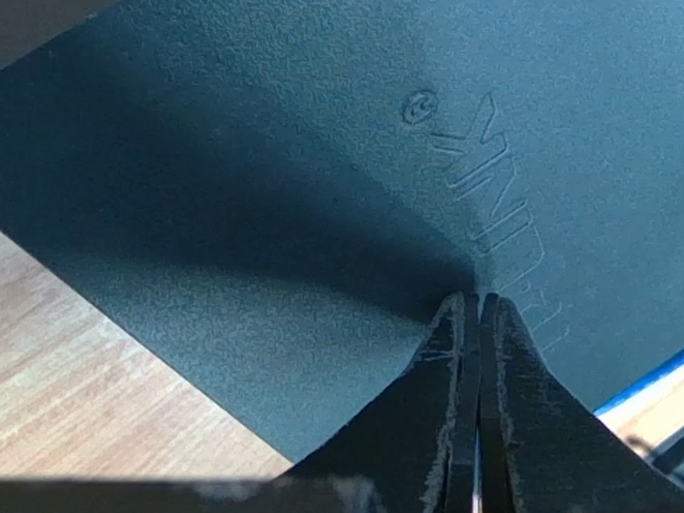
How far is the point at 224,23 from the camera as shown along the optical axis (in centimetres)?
9.2

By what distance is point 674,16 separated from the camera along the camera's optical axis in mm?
121

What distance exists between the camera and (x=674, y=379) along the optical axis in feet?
1.020

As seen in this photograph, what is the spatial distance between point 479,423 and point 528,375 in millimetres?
14

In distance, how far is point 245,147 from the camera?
0.344 feet

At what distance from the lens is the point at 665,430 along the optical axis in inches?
13.50

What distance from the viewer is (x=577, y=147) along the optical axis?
133 mm

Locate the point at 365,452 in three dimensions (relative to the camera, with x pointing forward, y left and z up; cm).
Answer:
(8.5, -0.3, -1.8)

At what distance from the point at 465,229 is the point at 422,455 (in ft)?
0.187

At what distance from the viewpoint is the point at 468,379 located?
0.347 ft

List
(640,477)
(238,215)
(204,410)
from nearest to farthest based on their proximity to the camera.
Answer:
(640,477), (238,215), (204,410)

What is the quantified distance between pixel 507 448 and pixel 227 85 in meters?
0.047

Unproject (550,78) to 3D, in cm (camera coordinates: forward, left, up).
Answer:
(12.0, -2.9, 2.4)

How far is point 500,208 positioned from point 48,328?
7.1cm

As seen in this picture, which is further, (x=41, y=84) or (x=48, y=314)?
(x=48, y=314)

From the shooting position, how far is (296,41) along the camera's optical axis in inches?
3.84

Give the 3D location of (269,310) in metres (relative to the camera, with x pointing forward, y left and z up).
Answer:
(0.127, 0.009, -0.007)

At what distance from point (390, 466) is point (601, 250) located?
8.9 centimetres

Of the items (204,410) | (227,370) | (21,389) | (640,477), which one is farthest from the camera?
(204,410)

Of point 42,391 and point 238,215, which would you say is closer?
point 238,215

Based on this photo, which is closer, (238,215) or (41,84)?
(41,84)

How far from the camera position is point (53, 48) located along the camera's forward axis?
0.087m

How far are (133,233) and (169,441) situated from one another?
0.282 feet
